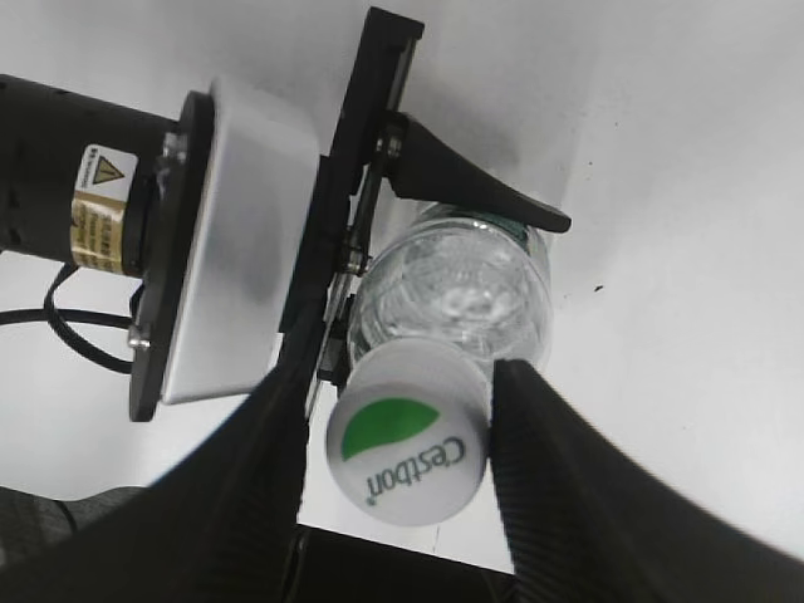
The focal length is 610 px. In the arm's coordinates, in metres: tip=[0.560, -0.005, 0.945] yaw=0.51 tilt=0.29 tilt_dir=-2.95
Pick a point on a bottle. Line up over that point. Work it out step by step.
Bottle: pixel (465, 283)
Where the gripper would land: (399, 407)
Error right in the picture ≈ 0.004 m
Error up in the picture ≈ 0.007 m
Picture right, in the arm's axes = (cos(yaw), sin(yaw)) = (cos(0.51), sin(0.51)) = (0.873, 0.488)
Picture up, in the arm's axes = (-sin(yaw), cos(yaw)) = (-0.488, 0.873)
Move = error right * picture right + error up * picture up = 0.004 * (0.873, 0.488) + 0.007 * (-0.488, 0.873) = (0.000, 0.008) m
Goal = tip + move = (0.560, -0.005) + (0.000, 0.008) = (0.560, 0.003) m
Distance to move = sqrt(0.000^2 + 0.008^2) = 0.008 m
Lined up already (within 0.02 m)? 0.008 < 0.02, so yes
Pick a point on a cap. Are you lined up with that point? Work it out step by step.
Cap: pixel (405, 450)
Where the gripper would land: (399, 407)
Error right in the picture ≈ 0.004 m
Error up in the picture ≈ 0.000 m
Picture right, in the arm's axes = (cos(yaw), sin(yaw)) = (cos(0.51), sin(0.51)) = (0.873, 0.488)
Picture up, in the arm's axes = (-sin(yaw), cos(yaw)) = (-0.488, 0.873)
Move = error right * picture right + error up * picture up = 0.004 * (0.873, 0.488) + 0.000 * (-0.488, 0.873) = (0.003, 0.002) m
Goal = tip + move = (0.560, -0.005) + (0.003, 0.002) = (0.563, -0.003) m
Distance to move = sqrt(0.003^2 + 0.002^2) = 0.004 m
Lined up (within 0.02 m)? 0.004 < 0.02, so yes
